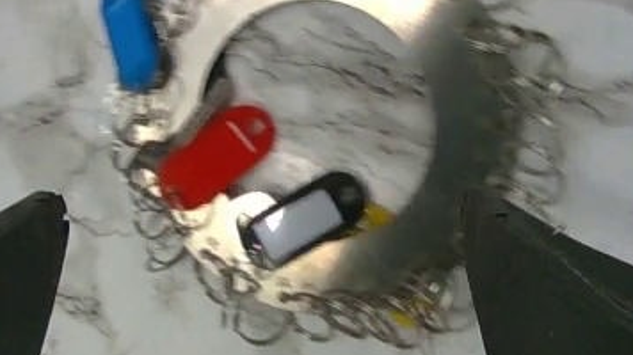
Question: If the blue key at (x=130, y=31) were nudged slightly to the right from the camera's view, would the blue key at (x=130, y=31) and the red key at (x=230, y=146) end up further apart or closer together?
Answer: closer together

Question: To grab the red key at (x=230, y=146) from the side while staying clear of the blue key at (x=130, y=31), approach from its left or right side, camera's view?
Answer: right

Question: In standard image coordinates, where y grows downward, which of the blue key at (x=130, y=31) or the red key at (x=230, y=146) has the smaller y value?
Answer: the blue key

